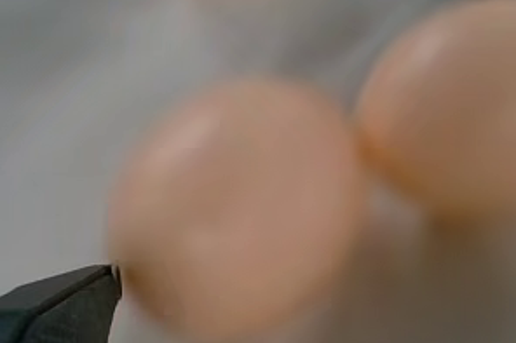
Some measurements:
How far should the jaws open to grab the egg at (239, 201)? [cm] Leave out the unit. 4.4
Depth of the egg at (239, 201) from the viewer? [cm] Leave out the unit. 9.9
